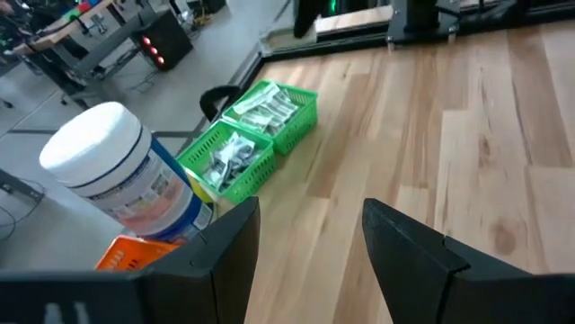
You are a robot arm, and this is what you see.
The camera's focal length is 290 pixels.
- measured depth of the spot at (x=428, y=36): 0.536m.
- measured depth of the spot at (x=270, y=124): 0.476m.
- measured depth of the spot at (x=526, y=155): 0.341m.
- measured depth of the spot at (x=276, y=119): 0.483m.
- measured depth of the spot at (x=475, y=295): 0.053m.
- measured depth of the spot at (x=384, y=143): 0.432m.
